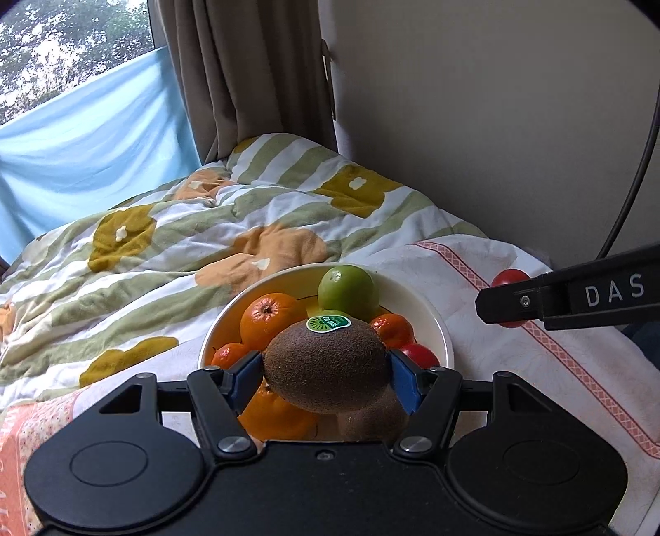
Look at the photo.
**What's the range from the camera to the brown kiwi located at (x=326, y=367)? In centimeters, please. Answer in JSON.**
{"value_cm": 12.8}

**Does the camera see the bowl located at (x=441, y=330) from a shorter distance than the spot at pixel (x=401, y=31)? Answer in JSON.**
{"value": true}

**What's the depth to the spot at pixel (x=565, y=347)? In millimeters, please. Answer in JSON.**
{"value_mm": 236}

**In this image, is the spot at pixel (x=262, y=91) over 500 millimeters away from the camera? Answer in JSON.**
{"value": true}

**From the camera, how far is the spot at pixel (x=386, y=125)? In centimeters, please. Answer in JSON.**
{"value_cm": 101.2}

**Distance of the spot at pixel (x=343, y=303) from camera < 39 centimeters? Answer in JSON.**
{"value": true}

